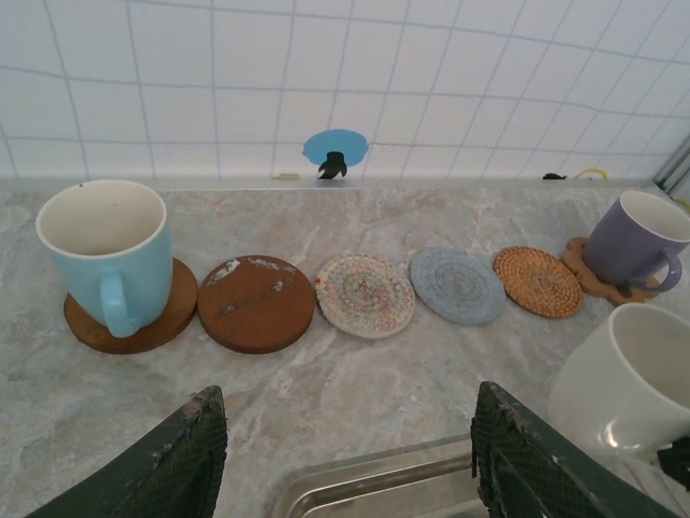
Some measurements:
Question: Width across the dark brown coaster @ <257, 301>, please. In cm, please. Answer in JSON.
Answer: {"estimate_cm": 10.6}

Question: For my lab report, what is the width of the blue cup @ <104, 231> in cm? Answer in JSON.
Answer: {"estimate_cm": 8.1}

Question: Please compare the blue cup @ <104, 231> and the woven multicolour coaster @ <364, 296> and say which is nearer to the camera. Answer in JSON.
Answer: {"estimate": "blue cup"}

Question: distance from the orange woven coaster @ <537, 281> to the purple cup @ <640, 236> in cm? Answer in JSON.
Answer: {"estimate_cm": 11.6}

